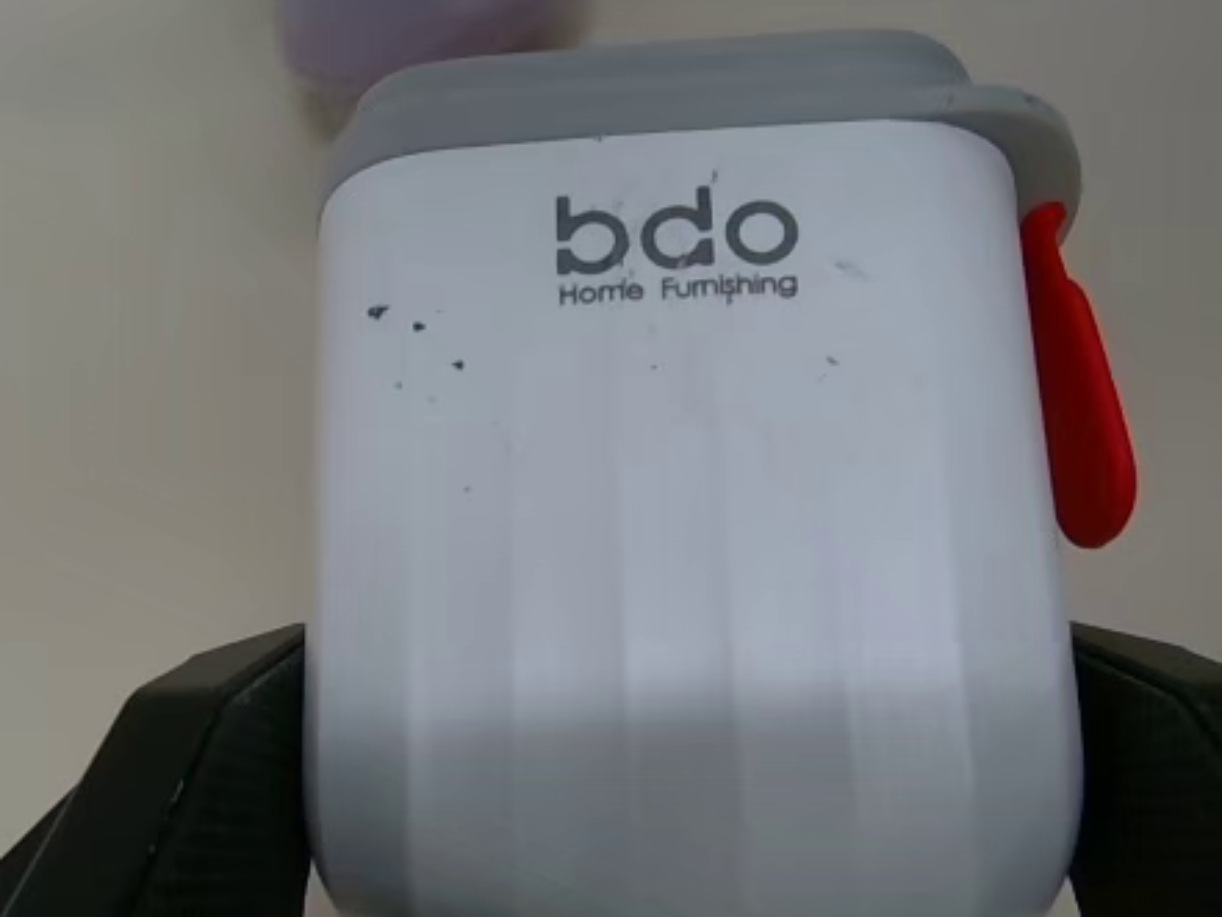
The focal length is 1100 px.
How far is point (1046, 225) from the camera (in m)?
0.098
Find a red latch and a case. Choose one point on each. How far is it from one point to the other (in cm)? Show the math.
Red latch: pixel (1079, 403), depth: about 9.7 cm
Case: pixel (691, 541), depth: about 8.1 cm
Offset across the image: about 3.9 cm
Depth offset = 9.7 - 8.1 = 1.6 cm
Straight-line distance = sqrt(offset across the image^2 + depth offset^2) = sqrt(3.9^2 + 1.6^2) = 4.2 cm
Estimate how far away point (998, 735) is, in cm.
7.6
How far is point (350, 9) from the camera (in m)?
0.150
